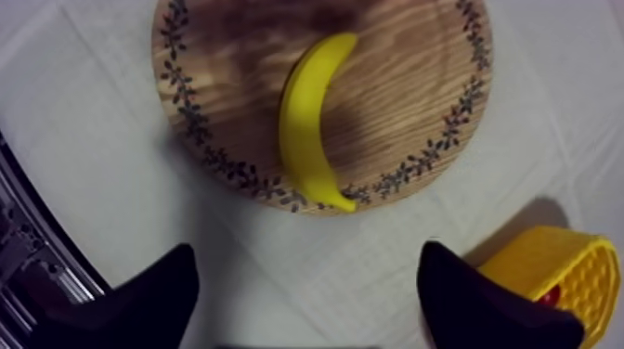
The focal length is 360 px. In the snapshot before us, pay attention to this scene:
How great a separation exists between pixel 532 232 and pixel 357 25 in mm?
274

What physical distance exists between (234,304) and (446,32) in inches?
12.64

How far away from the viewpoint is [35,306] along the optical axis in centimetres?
28.2

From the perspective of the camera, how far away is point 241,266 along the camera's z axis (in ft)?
1.032

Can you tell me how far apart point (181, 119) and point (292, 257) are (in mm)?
154

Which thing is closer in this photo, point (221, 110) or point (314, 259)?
point (221, 110)

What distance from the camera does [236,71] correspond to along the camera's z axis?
279mm

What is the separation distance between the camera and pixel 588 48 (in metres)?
0.326

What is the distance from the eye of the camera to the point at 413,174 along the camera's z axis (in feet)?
1.011

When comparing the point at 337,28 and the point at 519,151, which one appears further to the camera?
the point at 519,151

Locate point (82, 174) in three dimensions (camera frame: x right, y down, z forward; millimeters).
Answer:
(-218, -2, 275)

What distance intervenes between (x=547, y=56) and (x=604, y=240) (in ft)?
0.662

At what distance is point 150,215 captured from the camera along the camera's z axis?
293mm

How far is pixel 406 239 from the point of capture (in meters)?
0.334

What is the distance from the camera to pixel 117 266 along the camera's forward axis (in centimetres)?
29.7

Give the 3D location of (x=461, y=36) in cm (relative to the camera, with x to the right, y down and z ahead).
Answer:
(12.6, -12.7, 29.4)

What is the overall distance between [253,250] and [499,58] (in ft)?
0.976

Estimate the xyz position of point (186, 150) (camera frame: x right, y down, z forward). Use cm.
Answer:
(-11.4, -2.1, 28.7)

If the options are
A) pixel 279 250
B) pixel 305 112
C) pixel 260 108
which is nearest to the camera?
pixel 305 112

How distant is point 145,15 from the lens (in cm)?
25.8

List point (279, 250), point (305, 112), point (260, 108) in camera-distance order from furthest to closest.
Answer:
1. point (279, 250)
2. point (260, 108)
3. point (305, 112)

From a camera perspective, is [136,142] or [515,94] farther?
[515,94]

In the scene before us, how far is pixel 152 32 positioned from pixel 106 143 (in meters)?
0.104
